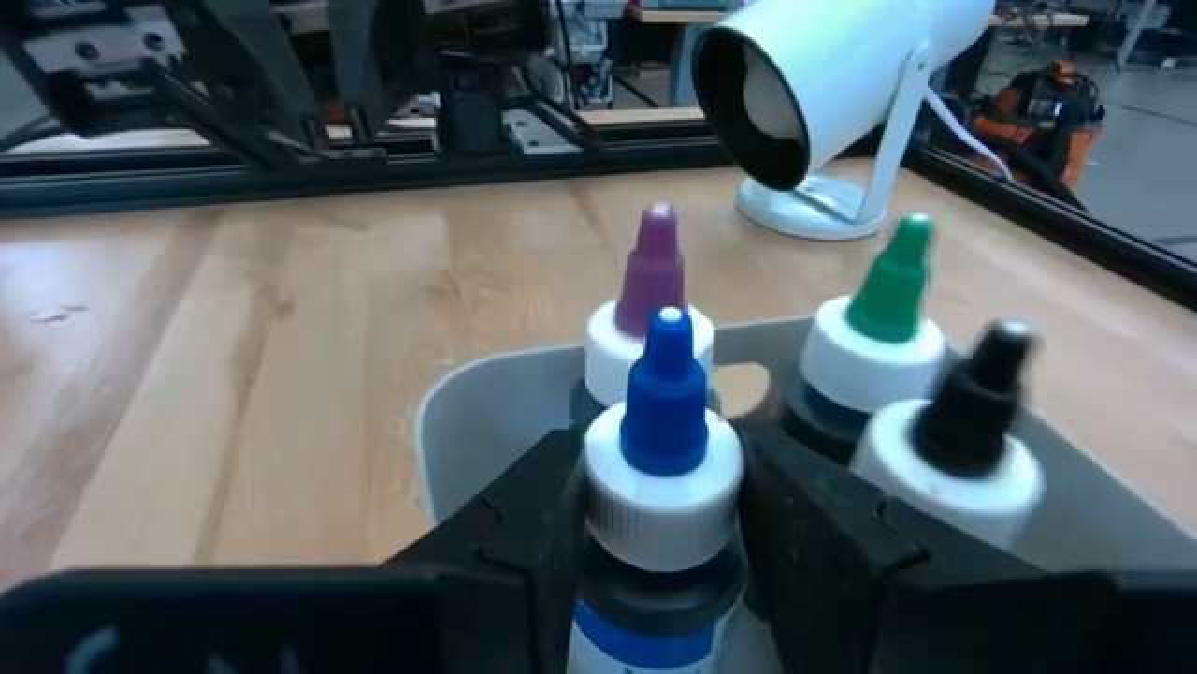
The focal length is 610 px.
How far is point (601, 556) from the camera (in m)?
0.100
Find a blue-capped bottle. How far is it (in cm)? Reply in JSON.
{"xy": [659, 450], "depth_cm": 9.0}
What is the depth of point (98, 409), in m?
0.245
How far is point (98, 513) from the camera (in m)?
0.203
